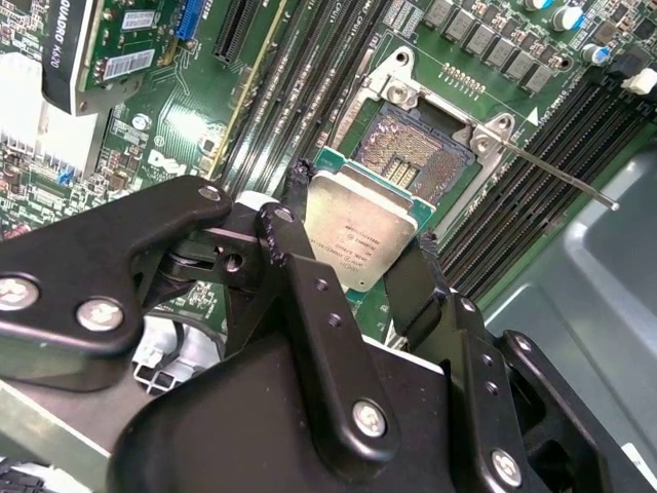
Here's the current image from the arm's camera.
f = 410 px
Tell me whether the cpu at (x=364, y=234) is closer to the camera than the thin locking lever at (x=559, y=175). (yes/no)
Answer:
yes
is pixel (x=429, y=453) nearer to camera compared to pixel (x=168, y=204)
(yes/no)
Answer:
yes
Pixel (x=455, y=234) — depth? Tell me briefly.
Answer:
I'd estimate 21 centimeters.
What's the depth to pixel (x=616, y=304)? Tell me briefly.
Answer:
Looks like 17 centimeters.
